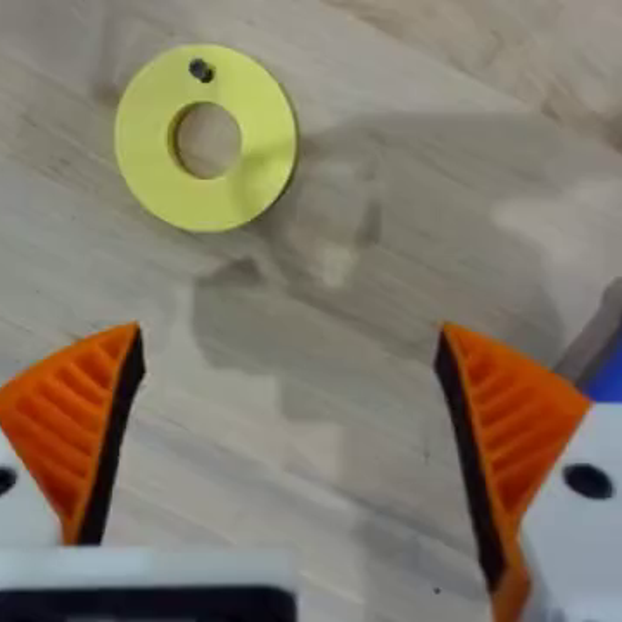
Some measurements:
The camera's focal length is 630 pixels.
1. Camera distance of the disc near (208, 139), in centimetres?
Approximately 32.0cm.
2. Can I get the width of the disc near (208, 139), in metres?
Probably around 0.088m.
